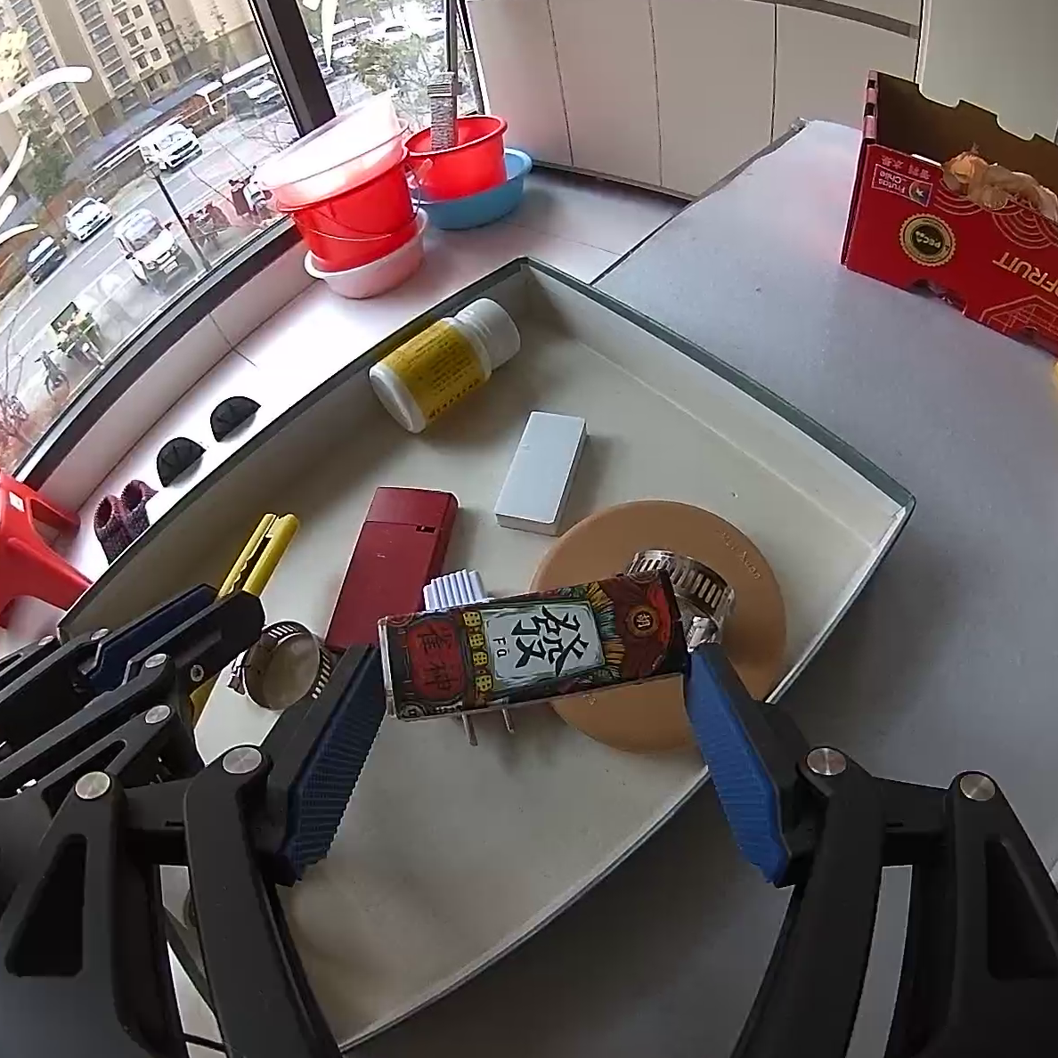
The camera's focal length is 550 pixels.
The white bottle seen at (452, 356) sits 21.9 cm from the camera.
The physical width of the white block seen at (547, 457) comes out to 2.4 cm.
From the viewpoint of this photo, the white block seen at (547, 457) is 20.8 cm away.
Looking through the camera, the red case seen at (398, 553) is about 19.4 cm away.
